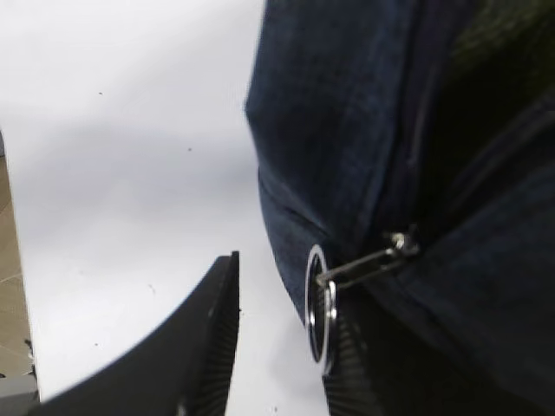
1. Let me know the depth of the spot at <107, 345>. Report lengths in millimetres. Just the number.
210
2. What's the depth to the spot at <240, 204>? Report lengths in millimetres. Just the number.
242
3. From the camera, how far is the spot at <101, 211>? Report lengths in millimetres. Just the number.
247
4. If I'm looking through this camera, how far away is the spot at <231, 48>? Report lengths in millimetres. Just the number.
305
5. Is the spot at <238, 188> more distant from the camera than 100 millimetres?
yes
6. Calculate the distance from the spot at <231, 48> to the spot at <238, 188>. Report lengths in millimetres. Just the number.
116
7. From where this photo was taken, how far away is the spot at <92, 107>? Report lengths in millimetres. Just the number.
288
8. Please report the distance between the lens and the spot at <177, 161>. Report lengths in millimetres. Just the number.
261
